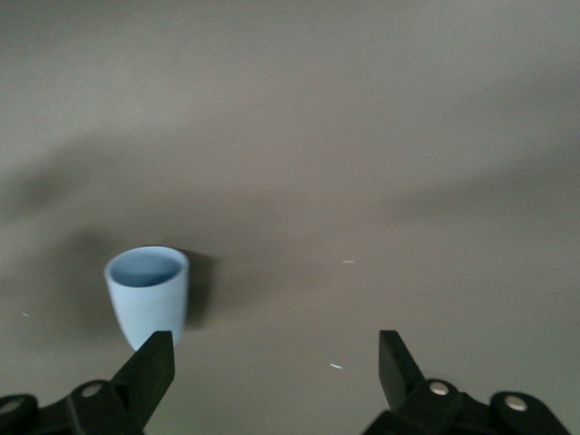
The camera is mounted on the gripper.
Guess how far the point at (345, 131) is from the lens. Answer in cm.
About 33.4 centimetres.
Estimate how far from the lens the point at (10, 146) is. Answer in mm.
I'd say 367 millimetres.
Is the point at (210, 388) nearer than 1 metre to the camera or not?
yes
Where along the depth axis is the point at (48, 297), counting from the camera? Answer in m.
The depth is 0.437 metres.
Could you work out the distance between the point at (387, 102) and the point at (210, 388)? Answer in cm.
Around 41.8 centimetres.
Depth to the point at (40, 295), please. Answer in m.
That's 0.436 metres.
